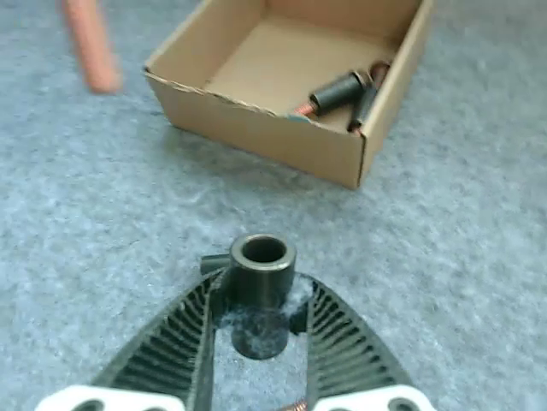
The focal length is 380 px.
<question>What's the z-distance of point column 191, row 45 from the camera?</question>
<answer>27.5 cm</answer>
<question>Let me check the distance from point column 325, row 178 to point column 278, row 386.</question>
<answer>12.6 cm</answer>
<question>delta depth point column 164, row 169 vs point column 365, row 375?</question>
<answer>18.3 cm</answer>
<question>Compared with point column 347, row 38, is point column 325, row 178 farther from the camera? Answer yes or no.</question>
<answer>No</answer>
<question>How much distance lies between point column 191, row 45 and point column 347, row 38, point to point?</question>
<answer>12.9 cm</answer>
